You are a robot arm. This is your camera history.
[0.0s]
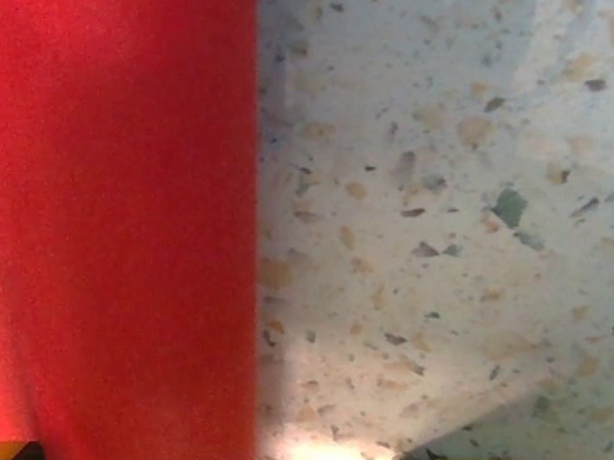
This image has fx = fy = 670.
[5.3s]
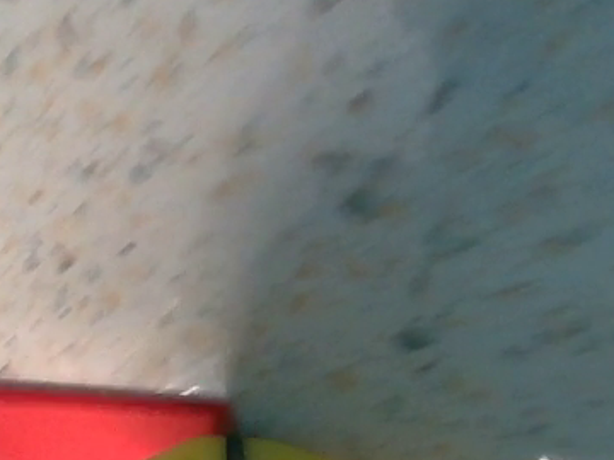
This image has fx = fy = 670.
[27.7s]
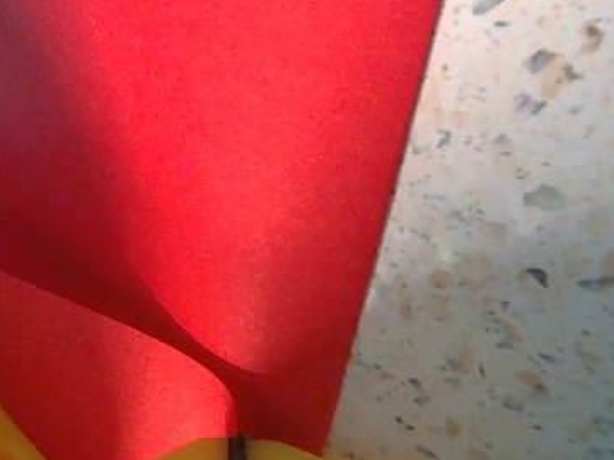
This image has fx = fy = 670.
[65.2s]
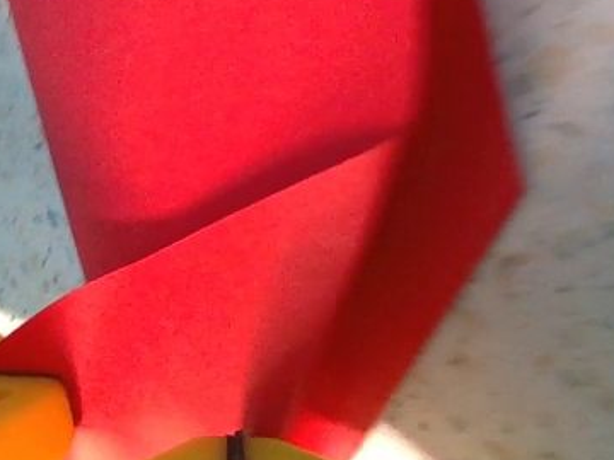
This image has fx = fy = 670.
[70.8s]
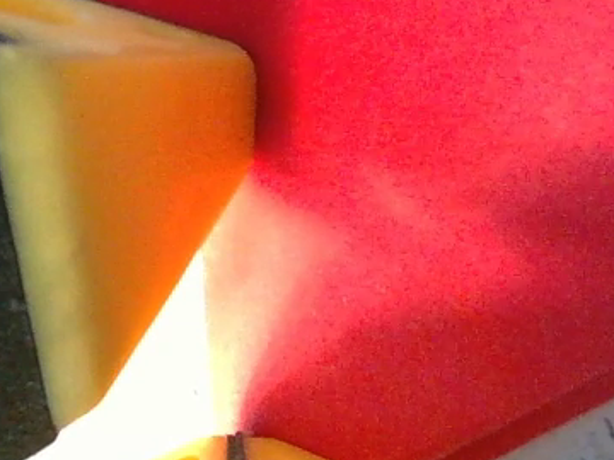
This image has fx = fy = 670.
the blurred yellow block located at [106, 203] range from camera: 5.0 cm.
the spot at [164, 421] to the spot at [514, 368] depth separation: 3.9 cm.
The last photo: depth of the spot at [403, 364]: 7.4 cm.
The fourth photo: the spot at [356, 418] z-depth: 10.4 cm.
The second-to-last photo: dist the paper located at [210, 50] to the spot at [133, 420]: 7.0 cm.
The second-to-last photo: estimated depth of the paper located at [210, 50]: 10.4 cm.
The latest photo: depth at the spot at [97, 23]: 5.5 cm.
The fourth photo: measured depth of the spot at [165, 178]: 11.7 cm.
